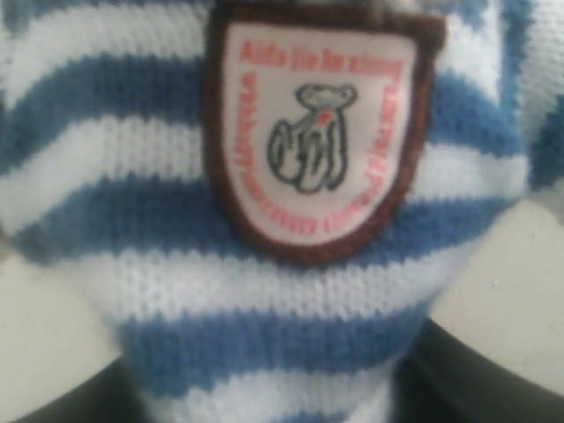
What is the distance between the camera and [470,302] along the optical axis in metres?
0.21

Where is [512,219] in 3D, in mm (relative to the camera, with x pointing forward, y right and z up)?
(202, 107, -13)

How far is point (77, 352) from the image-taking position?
231 mm

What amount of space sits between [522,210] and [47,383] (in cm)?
25.8

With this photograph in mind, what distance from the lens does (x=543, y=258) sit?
8.09 inches

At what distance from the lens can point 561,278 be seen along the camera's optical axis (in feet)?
0.68

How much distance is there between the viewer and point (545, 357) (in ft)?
0.71

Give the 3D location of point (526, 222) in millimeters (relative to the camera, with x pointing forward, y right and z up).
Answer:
(202, 113, -14)

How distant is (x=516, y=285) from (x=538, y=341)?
0.03 metres

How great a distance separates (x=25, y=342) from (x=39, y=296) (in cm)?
2.9

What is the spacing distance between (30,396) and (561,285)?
0.28 meters

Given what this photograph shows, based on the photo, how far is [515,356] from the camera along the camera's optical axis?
219mm

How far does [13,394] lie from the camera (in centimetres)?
24.2

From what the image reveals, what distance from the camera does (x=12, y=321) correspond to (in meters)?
0.23

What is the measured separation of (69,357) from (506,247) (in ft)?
0.75

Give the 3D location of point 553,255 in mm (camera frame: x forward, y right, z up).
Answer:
(204, 128, -29)

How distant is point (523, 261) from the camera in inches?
8.14
